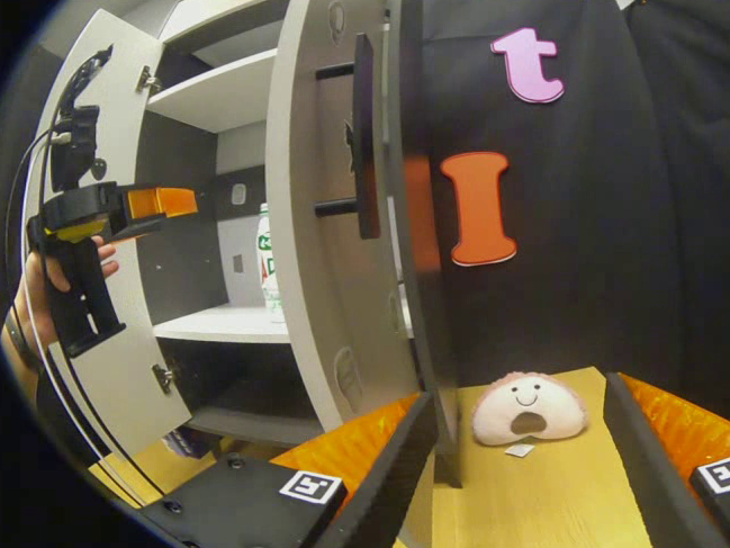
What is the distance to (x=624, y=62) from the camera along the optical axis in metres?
0.68

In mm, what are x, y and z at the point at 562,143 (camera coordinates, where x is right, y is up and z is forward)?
(506, 398, 787)

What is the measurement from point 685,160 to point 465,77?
68.5cm

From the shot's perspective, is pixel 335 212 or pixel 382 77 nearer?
pixel 335 212

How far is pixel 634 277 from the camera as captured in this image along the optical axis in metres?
0.78

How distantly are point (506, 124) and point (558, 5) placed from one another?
0.55 meters

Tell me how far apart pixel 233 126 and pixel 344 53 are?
647mm

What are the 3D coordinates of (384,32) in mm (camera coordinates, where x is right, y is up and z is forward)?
(-10, 369, 398)

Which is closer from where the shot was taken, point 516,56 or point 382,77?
point 382,77

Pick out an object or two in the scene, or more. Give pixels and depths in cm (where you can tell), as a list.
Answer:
- dark bar handle (362, 137): 20.4 cm
- bottle (268, 261)
- pink plush toy (529, 407): 59.9 cm
- wooden floor (517, 531)

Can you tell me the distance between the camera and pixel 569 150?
785 millimetres

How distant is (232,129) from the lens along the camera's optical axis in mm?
821

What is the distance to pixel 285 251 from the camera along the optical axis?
19.7 centimetres

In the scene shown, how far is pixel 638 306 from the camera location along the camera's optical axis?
788 mm

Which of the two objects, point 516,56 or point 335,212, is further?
point 516,56

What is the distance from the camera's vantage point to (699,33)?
1.394 feet

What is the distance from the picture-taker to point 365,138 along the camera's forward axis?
20.7cm

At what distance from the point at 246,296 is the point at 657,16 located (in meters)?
1.52
